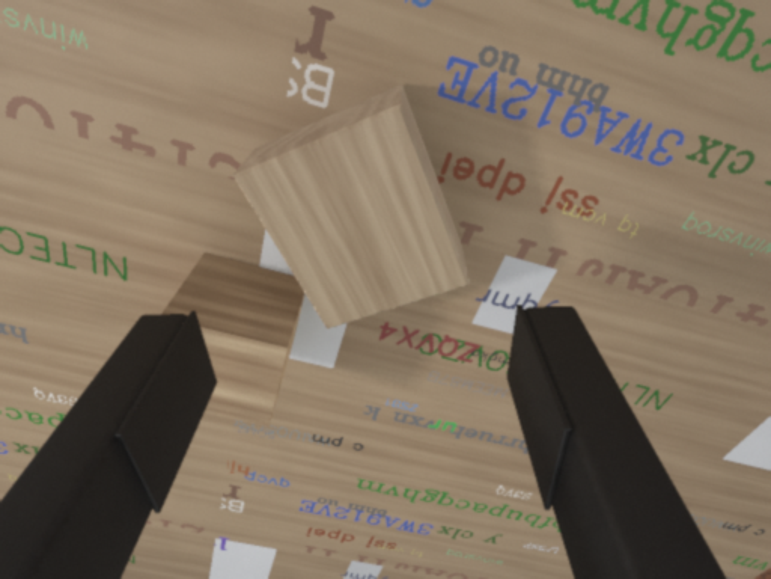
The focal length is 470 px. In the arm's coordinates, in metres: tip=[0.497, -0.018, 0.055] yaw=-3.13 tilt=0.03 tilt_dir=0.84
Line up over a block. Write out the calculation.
Block: pixel (357, 210)
Where the gripper would land: (372, 226)
Offset right in the image ≈ -0.005 m
Offset up in the image ≈ 0.006 m
Image right, in the arm's axes = (cos(yaw), sin(yaw)) = (cos(-3.13), sin(-3.13)) = (-1.000, -0.012)
Image up, in the arm's axes = (-sin(yaw), cos(yaw)) = (0.012, -1.000)
Move = offset right · image right + offset up · image up = -0.005 · (-1.000, -0.012) + 0.006 · (0.012, -1.000) = (0.005, -0.006) m
Goal = tip + move = (0.497, -0.018) + (0.005, -0.006) = (0.502, -0.024) m
Distance to move = √(0.005² + (-0.006)²) = 0.008 m
Lined up before moving (within 0.02 m)? 0.008 < 0.02, so yes
